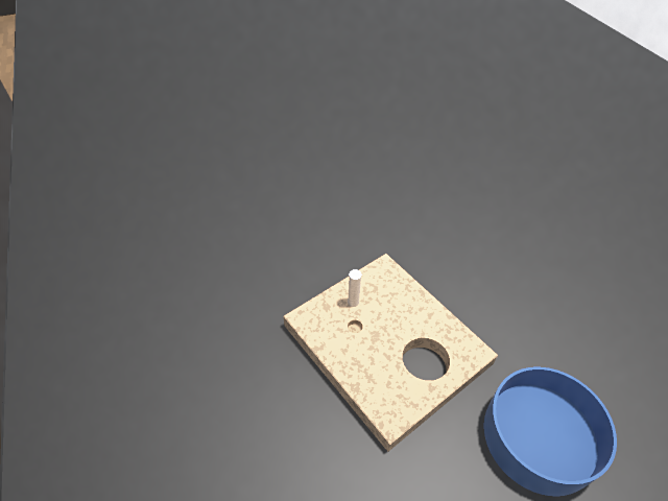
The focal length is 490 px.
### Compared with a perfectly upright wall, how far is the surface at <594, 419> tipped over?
2°

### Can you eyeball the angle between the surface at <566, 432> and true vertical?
90°

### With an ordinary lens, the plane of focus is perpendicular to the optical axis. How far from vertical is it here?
49°

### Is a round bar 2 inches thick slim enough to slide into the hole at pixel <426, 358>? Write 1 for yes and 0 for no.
0

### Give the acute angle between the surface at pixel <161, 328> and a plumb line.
90°

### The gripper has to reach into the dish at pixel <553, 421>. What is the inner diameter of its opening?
2 inches

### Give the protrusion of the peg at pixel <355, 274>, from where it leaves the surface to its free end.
1 inch

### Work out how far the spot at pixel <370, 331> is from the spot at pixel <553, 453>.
4 inches

